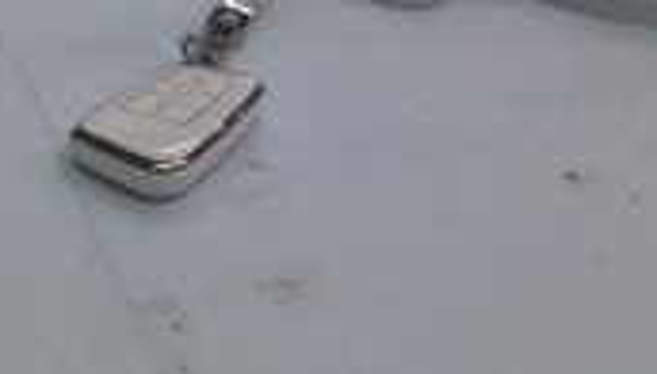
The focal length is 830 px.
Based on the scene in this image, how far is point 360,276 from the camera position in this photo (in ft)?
0.808

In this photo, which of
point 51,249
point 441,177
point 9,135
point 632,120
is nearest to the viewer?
point 51,249

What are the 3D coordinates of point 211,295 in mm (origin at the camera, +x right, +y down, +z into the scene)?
(-32, 30, 228)

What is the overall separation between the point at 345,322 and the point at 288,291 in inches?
0.72

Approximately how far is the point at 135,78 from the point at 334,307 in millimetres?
125

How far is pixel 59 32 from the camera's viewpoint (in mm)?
319

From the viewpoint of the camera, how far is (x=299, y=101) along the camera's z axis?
1.028 ft

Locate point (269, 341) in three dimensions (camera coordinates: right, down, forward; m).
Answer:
(-0.016, 0.041, 0.220)

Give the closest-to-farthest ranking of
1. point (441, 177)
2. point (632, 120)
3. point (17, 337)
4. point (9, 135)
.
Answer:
point (17, 337) < point (9, 135) < point (441, 177) < point (632, 120)

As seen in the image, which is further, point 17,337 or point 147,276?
point 147,276

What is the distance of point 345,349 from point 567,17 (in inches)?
10.18

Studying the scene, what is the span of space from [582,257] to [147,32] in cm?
18.5

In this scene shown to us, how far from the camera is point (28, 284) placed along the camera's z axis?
0.711ft

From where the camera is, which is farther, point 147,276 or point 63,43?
point 63,43

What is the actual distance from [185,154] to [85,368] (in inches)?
2.96

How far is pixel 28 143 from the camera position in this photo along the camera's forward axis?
0.262m

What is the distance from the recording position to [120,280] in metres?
0.225

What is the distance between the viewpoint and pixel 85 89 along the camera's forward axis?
292 mm

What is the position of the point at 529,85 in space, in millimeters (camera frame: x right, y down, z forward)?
(83, -43, 358)

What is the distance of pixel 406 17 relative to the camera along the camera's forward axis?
387 mm

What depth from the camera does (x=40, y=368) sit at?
19.8cm

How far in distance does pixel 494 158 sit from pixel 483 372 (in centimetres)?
10.3

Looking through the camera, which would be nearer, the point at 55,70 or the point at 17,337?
the point at 17,337
